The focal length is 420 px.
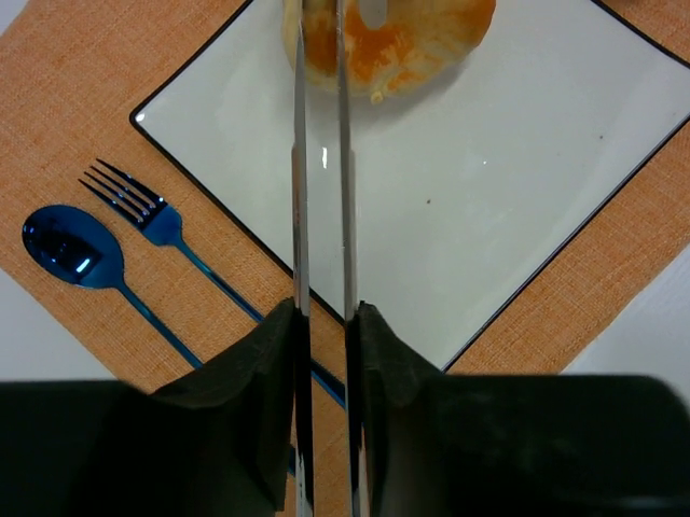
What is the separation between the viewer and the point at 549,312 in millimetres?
231

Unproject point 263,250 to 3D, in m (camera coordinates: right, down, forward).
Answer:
(-0.050, -0.005, 0.245)

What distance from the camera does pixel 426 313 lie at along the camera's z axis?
23.5 centimetres

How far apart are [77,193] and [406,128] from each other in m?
0.200

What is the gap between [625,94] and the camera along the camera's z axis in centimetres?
23.0

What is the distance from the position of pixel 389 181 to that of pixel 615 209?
0.409 feet

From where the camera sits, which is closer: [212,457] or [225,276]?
[212,457]

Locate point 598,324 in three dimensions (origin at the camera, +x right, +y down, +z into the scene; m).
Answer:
(0.135, 0.036, 0.227)

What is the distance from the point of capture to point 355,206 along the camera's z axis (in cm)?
23.9

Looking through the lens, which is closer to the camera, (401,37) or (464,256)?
(401,37)

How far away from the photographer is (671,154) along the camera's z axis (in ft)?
0.750

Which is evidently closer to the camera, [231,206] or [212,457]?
[212,457]

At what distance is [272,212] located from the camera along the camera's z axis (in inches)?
9.51

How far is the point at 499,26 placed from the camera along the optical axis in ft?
0.768

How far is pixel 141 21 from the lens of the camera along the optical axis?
24.8 centimetres

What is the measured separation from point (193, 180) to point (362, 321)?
166 millimetres

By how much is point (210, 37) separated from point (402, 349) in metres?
0.229

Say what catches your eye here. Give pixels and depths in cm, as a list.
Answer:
- spoon [70, 253]: 23.3 cm
- placemat [86, 96]: 25.1 cm
- bun [399, 43]: 19.8 cm
- square plate [518, 162]: 23.3 cm
